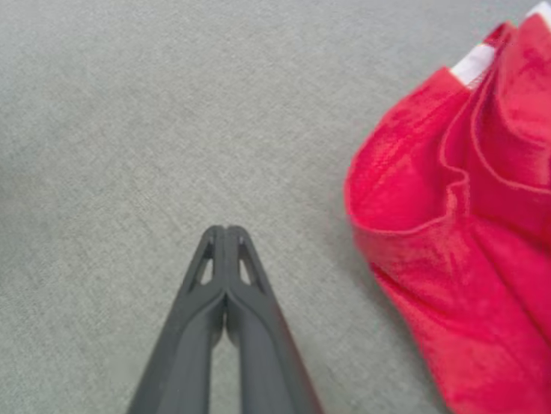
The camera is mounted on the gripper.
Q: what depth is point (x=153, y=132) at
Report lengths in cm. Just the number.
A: 22.5
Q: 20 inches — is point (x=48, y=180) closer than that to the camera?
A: Yes.
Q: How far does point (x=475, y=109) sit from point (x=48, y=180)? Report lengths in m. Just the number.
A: 0.227
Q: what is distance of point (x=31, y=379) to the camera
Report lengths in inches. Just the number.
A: 6.3
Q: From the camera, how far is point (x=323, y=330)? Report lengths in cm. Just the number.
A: 16.5
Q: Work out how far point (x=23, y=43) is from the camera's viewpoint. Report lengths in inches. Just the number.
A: 11.3
